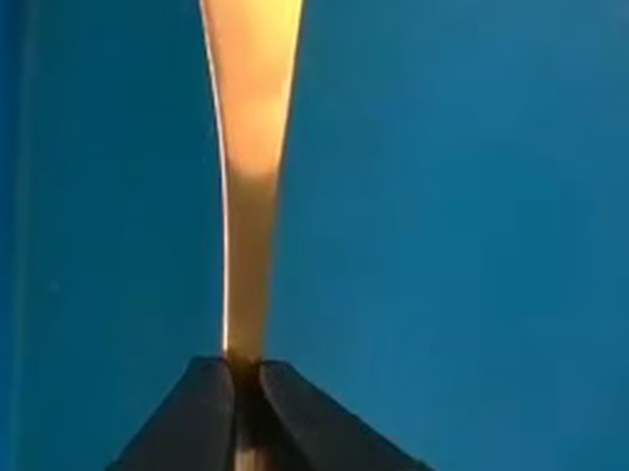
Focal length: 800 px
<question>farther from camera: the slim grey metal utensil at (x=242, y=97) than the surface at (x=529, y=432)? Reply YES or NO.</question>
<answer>NO</answer>
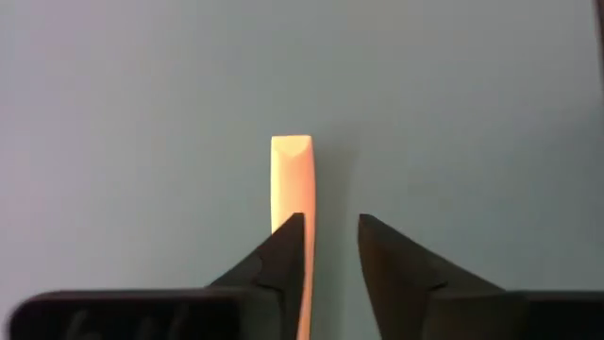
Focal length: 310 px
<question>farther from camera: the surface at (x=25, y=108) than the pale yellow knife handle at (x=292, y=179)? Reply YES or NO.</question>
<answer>YES</answer>
